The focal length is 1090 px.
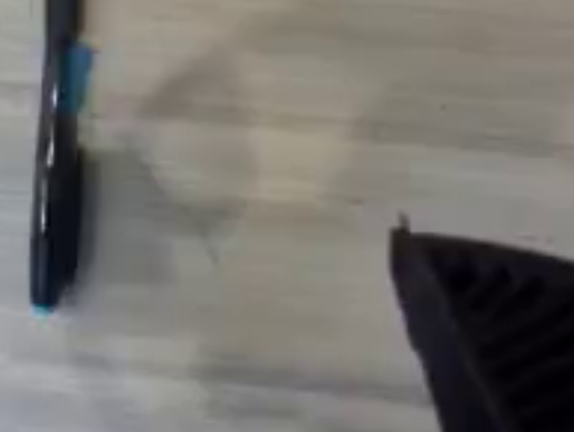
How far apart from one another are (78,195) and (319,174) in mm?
82

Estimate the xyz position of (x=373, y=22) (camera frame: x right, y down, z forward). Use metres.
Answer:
(0.028, -0.065, 0.368)

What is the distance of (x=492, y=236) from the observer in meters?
0.378

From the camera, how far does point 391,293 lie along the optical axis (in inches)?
14.91

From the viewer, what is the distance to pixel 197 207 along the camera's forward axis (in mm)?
372

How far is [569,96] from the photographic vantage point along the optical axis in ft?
1.226

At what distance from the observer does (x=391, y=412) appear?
0.383m

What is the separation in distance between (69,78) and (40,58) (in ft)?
0.047

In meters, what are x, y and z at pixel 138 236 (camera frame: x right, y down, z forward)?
(-0.051, 0.007, 0.372)

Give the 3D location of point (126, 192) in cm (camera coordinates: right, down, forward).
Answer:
(-5.5, -0.8, 37.0)

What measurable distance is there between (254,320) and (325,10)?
0.354 feet

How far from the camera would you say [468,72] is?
37.1cm

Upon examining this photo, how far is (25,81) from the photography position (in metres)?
0.364

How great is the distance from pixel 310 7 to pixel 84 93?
8.2cm

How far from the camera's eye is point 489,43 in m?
0.370

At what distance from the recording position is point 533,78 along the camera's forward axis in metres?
0.372
